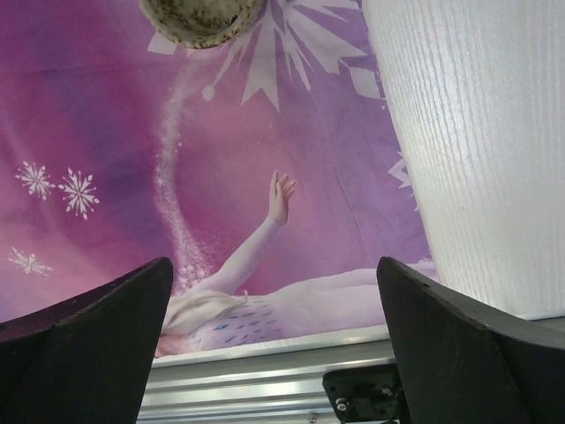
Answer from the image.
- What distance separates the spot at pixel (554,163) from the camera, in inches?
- 9.0 in from the camera.
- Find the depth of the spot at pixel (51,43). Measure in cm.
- I'd estimate 24.7 cm.
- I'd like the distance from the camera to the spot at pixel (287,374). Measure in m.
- The spot at pixel (287,374) sits about 0.367 m away.
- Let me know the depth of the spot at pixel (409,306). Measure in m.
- 0.115 m from the camera.
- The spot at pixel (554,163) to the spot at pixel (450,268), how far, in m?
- That's roughly 0.102 m.
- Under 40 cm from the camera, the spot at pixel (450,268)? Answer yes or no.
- Yes.
